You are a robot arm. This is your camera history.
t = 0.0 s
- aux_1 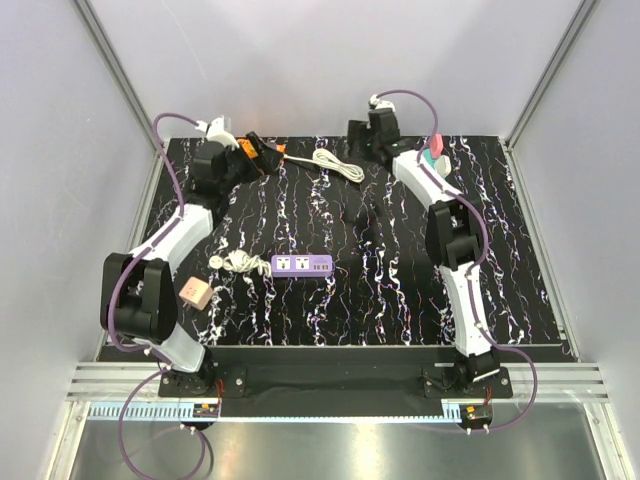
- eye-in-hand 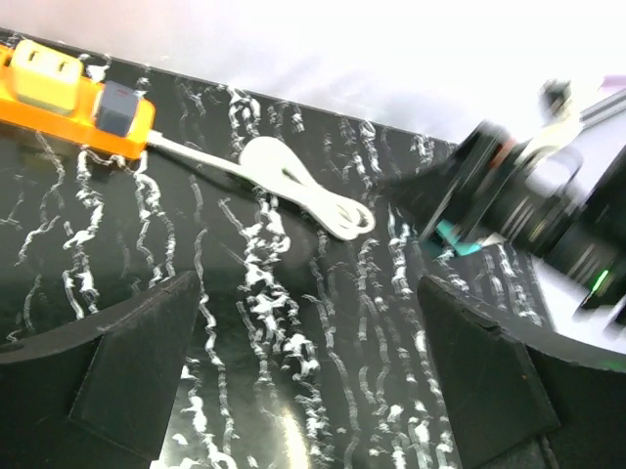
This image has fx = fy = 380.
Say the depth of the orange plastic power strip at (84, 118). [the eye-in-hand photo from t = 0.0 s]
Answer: Around 325 millimetres.
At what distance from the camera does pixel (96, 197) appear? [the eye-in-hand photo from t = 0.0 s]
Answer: That's 338 millimetres.
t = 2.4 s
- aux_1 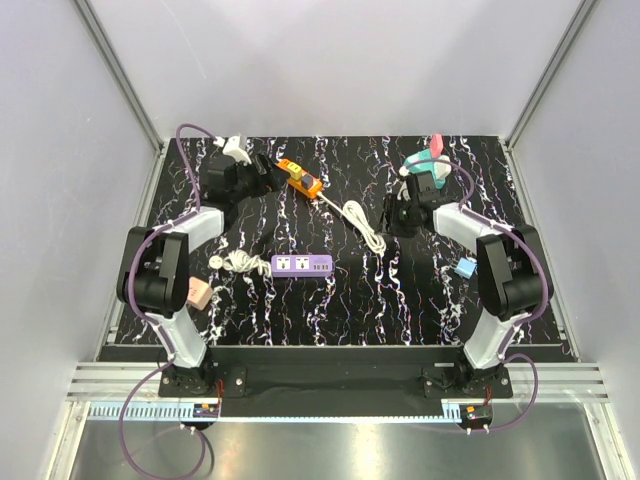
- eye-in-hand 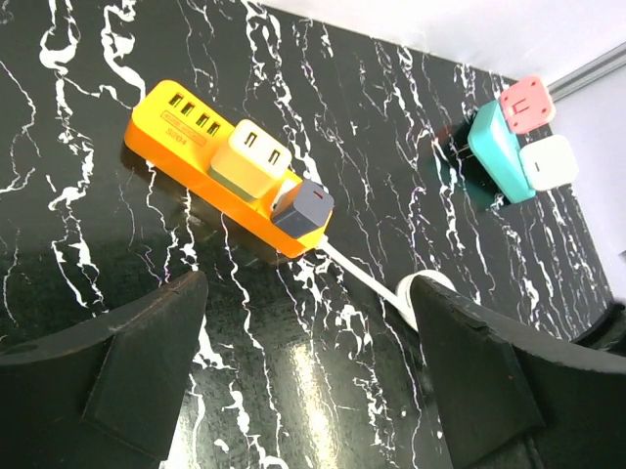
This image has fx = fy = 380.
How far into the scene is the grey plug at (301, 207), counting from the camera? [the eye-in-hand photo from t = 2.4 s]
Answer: The camera is 258 millimetres from the grey plug at (301, 207).
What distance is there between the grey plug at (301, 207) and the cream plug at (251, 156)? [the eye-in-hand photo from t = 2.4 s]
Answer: It's about 48 millimetres.
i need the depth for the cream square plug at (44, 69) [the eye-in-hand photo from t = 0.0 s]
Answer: Roughly 274 millimetres from the viewpoint.
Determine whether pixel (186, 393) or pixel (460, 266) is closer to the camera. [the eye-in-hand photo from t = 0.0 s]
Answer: Looks like pixel (186, 393).
